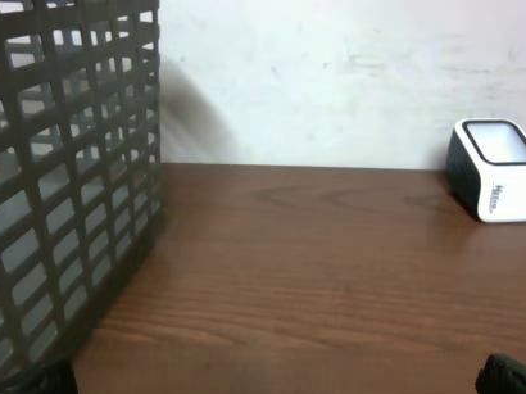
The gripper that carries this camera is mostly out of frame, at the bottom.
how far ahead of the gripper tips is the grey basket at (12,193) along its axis 12 cm
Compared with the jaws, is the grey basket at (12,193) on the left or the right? left
